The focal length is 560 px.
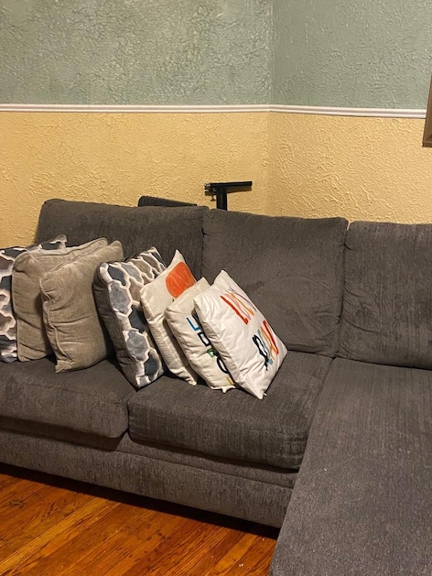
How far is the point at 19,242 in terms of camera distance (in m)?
2.84

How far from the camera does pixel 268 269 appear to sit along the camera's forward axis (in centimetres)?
205

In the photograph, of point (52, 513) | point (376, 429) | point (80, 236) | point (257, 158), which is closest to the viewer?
point (376, 429)

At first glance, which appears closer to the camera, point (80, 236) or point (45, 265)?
point (45, 265)

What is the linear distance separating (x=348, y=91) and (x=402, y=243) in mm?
788

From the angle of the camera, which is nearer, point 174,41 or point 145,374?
point 145,374

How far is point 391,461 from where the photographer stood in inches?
55.7

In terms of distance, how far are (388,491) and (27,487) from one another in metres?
1.32

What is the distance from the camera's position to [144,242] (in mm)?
2191

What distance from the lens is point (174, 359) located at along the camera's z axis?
182 cm

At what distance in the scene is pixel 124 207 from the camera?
91.1 inches

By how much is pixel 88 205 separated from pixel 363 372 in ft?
4.25

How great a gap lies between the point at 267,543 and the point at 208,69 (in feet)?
6.42

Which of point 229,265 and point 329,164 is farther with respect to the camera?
point 329,164

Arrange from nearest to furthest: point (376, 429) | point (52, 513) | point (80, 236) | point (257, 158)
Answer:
point (376, 429)
point (52, 513)
point (80, 236)
point (257, 158)

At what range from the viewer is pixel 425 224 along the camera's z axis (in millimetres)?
2001

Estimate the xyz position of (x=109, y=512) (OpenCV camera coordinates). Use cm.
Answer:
(-36, 76, 190)

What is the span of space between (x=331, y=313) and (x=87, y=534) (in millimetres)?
1110

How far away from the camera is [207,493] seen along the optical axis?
174 centimetres

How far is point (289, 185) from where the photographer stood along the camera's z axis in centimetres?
265

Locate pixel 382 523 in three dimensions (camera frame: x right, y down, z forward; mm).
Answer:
(363, 514, 1210)

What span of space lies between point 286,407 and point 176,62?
164 cm

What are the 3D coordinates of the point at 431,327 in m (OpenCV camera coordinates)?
(0.73, 0.13, 1.90)
